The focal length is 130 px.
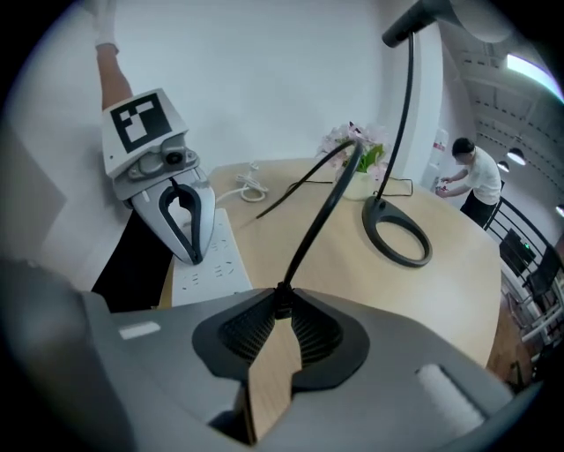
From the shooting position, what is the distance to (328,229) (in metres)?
0.246

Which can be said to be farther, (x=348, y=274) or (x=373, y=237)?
(x=373, y=237)

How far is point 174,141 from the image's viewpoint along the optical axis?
0.105 m

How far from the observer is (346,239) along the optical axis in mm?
223

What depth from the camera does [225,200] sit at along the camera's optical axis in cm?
33.6

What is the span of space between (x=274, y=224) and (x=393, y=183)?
0.592m

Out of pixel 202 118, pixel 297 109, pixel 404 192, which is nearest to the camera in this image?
pixel 404 192

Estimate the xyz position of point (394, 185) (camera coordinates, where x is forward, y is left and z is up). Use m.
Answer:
(0.459, -0.473, 0.165)

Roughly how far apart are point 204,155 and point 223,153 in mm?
101

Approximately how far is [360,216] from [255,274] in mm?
257

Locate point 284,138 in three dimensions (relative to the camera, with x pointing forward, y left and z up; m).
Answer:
(0.674, -0.005, 0.487)

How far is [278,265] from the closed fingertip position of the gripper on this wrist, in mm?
79

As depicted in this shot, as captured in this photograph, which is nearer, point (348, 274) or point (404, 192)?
point (348, 274)

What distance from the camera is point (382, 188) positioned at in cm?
27.2

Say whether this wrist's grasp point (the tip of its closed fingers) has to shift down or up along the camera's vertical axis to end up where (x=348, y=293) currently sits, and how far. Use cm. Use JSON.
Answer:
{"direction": "down", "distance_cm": 3.4}

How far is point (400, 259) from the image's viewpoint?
0.172 meters

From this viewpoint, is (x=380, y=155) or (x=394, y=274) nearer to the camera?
(x=394, y=274)

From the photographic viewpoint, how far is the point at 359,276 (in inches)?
6.50

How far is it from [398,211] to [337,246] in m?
0.210

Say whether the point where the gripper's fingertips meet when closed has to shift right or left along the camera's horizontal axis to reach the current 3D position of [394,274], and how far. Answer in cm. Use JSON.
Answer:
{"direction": "right", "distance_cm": 17.7}

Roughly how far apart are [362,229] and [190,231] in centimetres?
31.7

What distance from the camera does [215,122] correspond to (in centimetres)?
52.2

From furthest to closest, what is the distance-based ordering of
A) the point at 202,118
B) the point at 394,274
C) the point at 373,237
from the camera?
the point at 202,118 > the point at 373,237 > the point at 394,274

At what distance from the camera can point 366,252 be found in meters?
0.199

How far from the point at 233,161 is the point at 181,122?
2.080 feet

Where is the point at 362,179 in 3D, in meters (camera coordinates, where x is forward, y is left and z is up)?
(0.297, -0.199, 0.113)

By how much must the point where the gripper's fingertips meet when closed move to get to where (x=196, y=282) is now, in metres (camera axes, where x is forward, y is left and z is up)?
(0.021, 0.090, -0.013)
